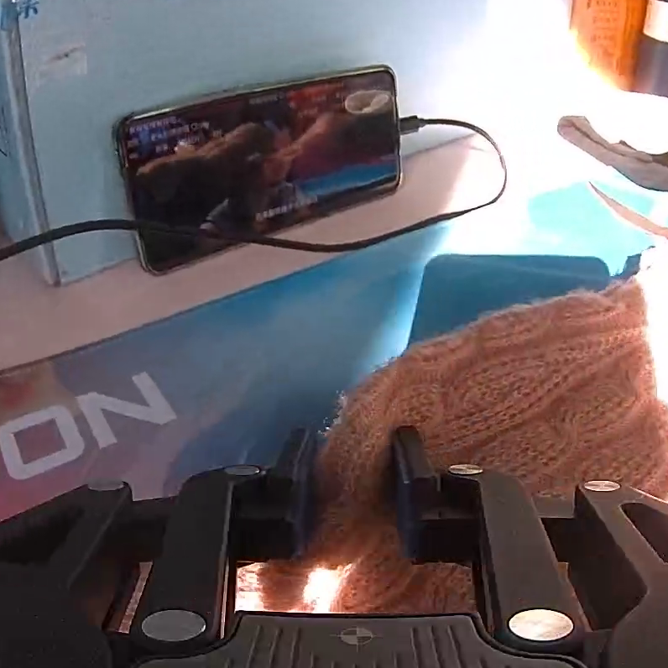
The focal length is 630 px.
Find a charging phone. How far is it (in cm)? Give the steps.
Position in the image: (265, 160)
Opposite edges: (251, 90), (280, 229)
Size in the image = √((280 - 251)² + (229 - 90)²) = 142 px
Actual size ≈ 7.0 cm
Distance from the camera = focal length × actual size / size in the image = 630 × 7.0 / 142 = 31.1 cm
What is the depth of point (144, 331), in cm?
23.8
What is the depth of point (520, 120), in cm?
48.0
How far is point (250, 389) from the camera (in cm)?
21.4
